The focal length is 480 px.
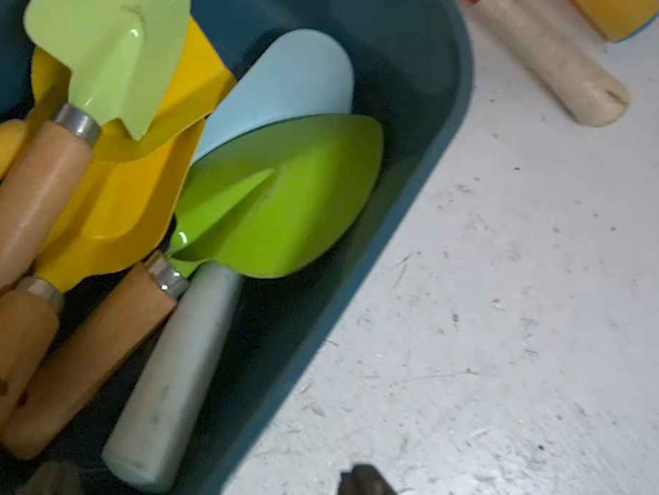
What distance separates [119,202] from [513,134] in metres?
0.20

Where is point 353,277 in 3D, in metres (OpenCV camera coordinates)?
(0.006, 0.009, 0.164)

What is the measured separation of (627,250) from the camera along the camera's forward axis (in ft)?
0.94

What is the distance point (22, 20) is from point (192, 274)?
114mm

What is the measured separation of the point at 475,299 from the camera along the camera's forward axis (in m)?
0.26

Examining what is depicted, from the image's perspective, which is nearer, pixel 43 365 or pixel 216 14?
pixel 43 365

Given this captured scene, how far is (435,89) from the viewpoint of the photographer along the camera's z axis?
0.681ft

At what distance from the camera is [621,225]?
0.29 m

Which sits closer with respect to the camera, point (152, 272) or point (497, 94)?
point (152, 272)

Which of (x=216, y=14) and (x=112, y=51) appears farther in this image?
(x=216, y=14)

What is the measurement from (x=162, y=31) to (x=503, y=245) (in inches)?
7.42

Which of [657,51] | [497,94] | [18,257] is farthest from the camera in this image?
[657,51]

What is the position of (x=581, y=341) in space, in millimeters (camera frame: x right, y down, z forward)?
(113, 40, 268)

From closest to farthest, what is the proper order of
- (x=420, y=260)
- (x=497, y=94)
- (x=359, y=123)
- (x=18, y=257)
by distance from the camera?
(x=18, y=257) → (x=359, y=123) → (x=420, y=260) → (x=497, y=94)

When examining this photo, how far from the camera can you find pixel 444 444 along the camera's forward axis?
236mm

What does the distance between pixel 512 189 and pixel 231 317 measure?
0.16 meters

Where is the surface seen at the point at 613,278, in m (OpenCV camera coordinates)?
(0.133, 0.013, 0.280)

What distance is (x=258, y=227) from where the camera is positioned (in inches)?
7.20

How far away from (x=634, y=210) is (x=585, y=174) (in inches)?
1.15

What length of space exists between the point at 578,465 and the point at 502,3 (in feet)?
0.67

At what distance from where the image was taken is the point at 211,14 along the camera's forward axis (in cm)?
23.4

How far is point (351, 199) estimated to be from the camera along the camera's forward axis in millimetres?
199

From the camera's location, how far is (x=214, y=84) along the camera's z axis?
0.22 meters
